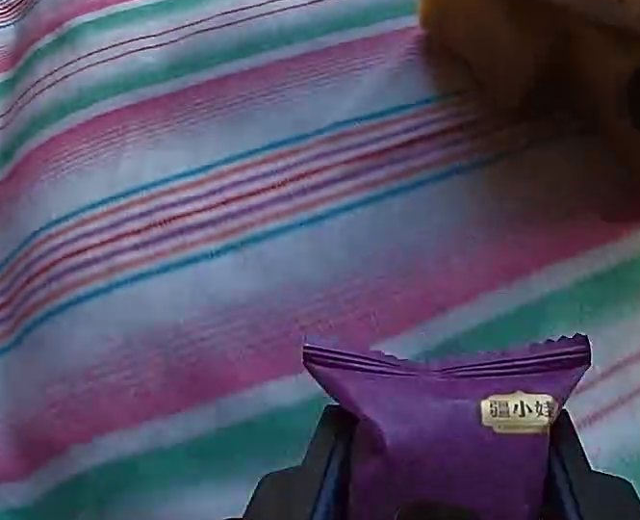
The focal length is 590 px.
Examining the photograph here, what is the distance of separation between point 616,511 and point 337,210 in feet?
0.350

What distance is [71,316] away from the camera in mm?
153

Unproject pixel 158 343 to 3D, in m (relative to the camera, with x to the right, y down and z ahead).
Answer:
(-0.041, 0.020, 0.145)

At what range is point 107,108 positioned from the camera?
0.635 feet

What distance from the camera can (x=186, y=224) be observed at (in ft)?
0.537

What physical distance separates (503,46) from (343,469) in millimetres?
130

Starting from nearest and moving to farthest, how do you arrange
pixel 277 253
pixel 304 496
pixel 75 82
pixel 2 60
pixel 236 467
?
pixel 304 496, pixel 236 467, pixel 277 253, pixel 75 82, pixel 2 60

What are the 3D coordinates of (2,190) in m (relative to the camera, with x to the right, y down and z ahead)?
(-0.116, -0.025, 0.191)

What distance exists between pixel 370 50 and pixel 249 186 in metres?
0.069

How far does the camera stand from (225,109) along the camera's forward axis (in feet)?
0.612

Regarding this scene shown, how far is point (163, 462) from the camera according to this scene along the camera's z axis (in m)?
0.128

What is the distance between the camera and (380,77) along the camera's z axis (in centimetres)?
18.8

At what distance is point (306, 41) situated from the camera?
0.663 feet

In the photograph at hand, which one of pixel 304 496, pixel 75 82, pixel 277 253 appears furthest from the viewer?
pixel 75 82

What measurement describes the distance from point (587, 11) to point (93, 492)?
0.180m

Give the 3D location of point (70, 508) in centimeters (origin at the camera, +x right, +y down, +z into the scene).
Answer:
(-6.3, 5.9, 12.7)

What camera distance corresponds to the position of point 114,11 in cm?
22.6

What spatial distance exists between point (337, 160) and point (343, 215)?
2.0 cm

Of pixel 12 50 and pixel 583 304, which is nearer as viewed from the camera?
pixel 583 304

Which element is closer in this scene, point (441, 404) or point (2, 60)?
point (441, 404)

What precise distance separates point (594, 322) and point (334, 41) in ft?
0.428

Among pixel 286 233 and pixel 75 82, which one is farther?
pixel 75 82

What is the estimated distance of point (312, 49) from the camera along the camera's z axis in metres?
0.199
